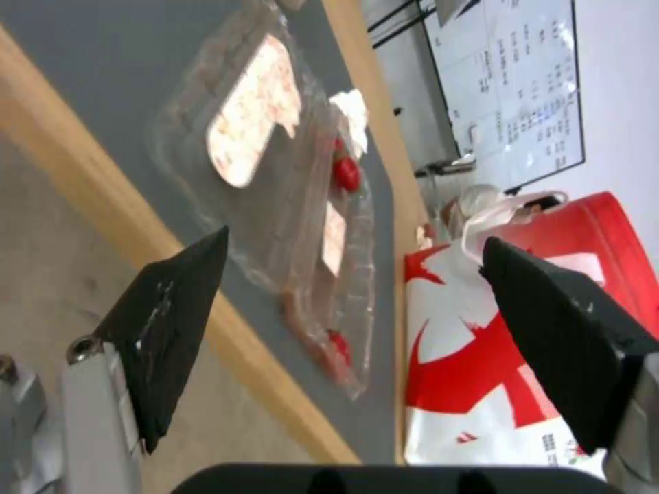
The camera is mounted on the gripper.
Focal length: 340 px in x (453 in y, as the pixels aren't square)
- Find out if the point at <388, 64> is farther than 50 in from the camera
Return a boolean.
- true
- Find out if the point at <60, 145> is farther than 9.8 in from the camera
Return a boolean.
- false
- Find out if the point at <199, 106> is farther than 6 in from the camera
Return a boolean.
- true
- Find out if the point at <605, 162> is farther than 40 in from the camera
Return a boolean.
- true
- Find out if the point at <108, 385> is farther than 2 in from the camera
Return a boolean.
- true
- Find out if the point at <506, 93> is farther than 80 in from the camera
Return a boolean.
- true
